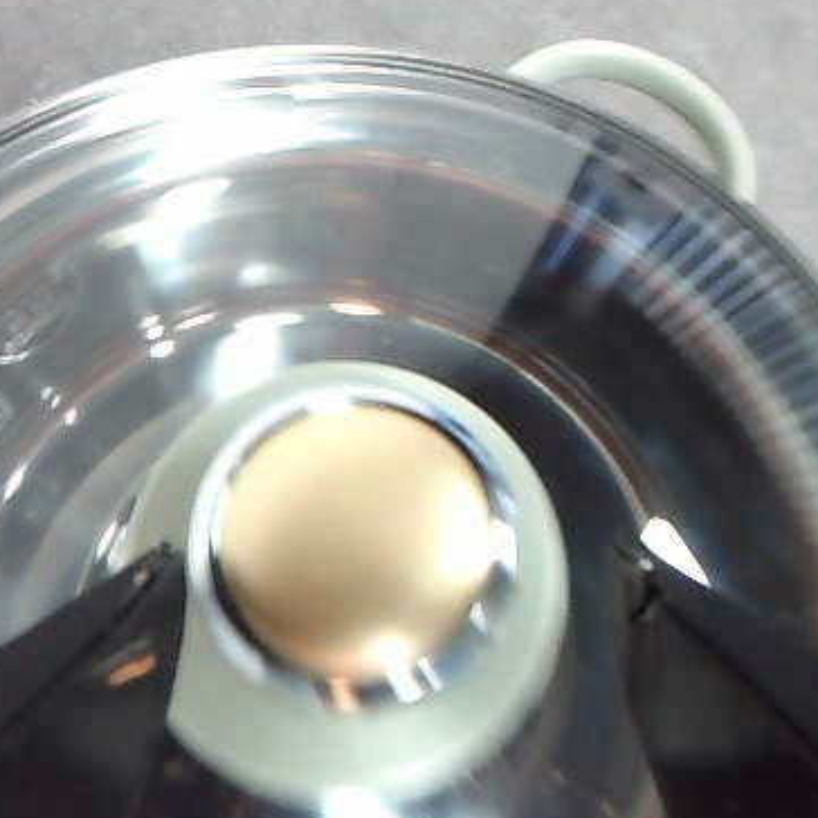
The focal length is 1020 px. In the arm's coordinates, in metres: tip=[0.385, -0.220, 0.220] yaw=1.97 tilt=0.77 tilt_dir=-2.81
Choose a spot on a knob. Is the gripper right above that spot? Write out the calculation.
Knob: pixel (347, 767)
Going straight down, the gripper lands at: (392, 586)
Gap right in the image: about -0.005 m
Gap up in the image: about -0.023 m
Image right, in the arm's axes = (cos(yaw), sin(yaw)) = (cos(1.97), sin(1.97)) = (-0.389, 0.921)
Image up, in the arm's axes = (-sin(yaw), cos(yaw)) = (-0.921, -0.389)
Move = gap right * image right + gap up * image up = -0.005 * (-0.389, 0.921) + (-0.023) * (-0.921, -0.389) = (0.023, 0.004) m
New position = tip + move = (0.385, -0.220) + (0.023, 0.004) = (0.408, -0.216) m
Length of the move = sqrt(0.023^2 + 0.004^2) = 0.023 m
Lined up (within 0.02 m)? 0.023 >= 0.02, so no
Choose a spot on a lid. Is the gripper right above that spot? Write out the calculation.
Lid: pixel (68, 344)
Going straight down, the gripper lands at: (392, 586)
Gap right in the image: about -0.071 m
Gap up in the image: about 0.071 m
Image right, in the arm's axes = (cos(yaw), sin(yaw)) = (cos(1.97), sin(1.97)) = (-0.389, 0.921)
Image up, in the arm's axes = (-sin(yaw), cos(yaw)) = (-0.921, -0.389)
Move = gap right * image right + gap up * image up = -0.071 * (-0.389, 0.921) + 0.071 * (-0.921, -0.389) = (-0.038, -0.093) m
New position = tip + move = (0.385, -0.220) + (-0.038, -0.093) = (0.347, -0.313) m
Length of the move = sqrt((-0.038)^2 + (-0.093)^2) = 0.100 m
Lined up (within 0.02 m)? 0.100 >= 0.02, so no
